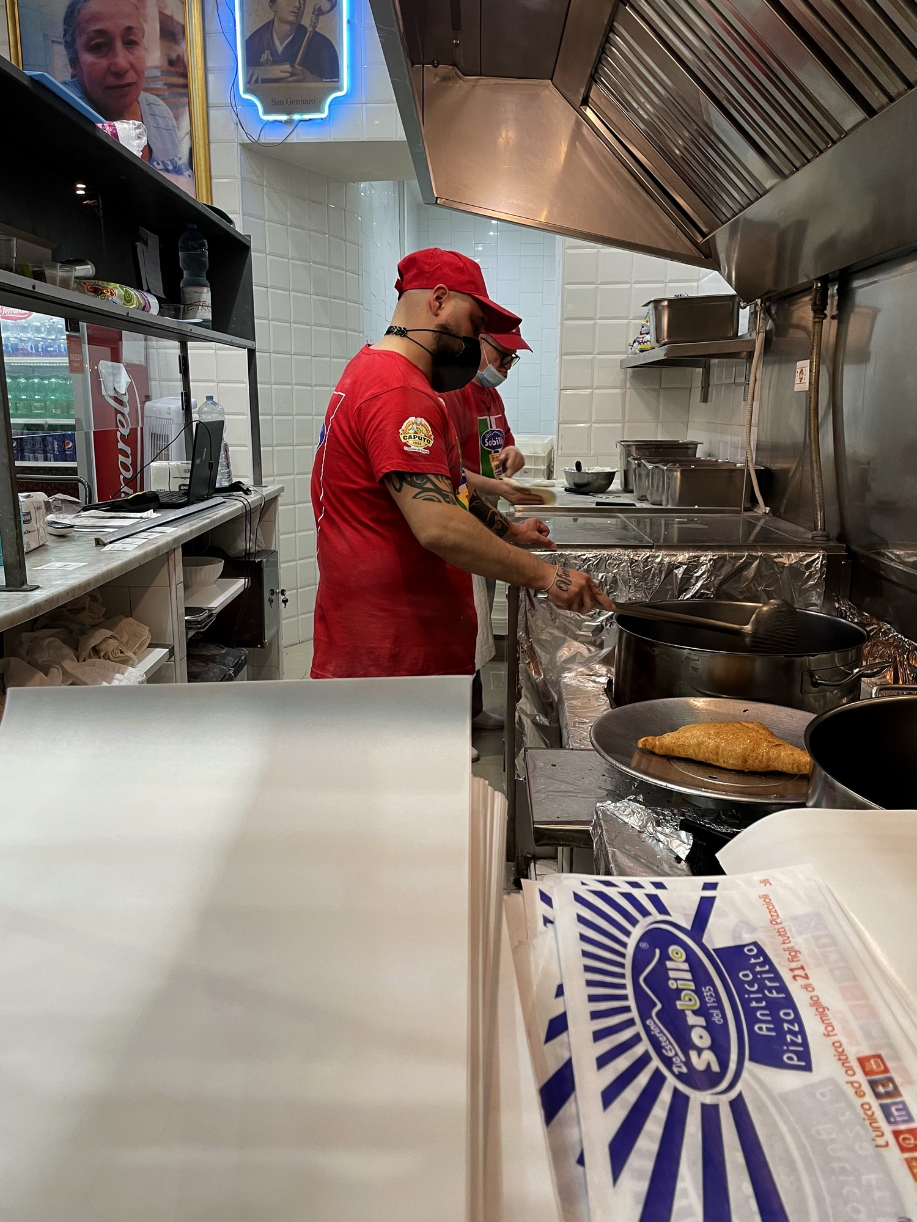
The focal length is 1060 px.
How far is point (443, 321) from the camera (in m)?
2.402
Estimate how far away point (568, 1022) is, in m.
0.899
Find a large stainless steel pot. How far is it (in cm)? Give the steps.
Pixel: (735, 662)
Opposite edges: (615, 652), (884, 667)
Span in pixels = sqrt((884 - 615)^2 + (667 - 652)^2) = 269 px
Actual span ≈ 42.1 cm
Distance = focal length * actual span / span in pixels = 1060 * 42.1 / 269 = 165.9 cm
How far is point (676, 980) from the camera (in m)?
0.928
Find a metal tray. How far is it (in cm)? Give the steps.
Pixel: (692, 772)
Opposite edges: (592, 731), (807, 777)
Span in pixels = sqrt((807 - 592)^2 + (777 - 731)^2) = 220 px
Actual span ≈ 29.9 cm
Distance = focal length * actual span / span in pixels = 1060 * 29.9 / 220 = 144.1 cm
